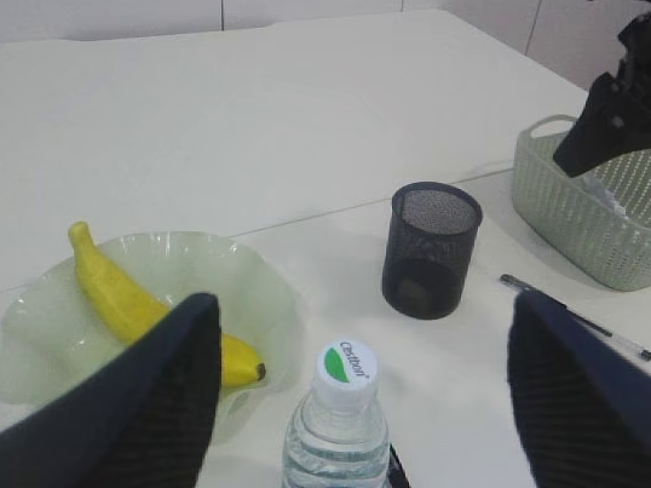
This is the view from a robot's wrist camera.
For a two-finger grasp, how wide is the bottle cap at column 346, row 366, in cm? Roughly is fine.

3 cm

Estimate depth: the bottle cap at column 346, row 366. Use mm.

293 mm

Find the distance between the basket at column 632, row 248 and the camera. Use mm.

579 mm

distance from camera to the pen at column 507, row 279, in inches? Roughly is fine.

24 in

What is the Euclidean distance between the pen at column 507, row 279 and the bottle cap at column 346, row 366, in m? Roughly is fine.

0.36 m

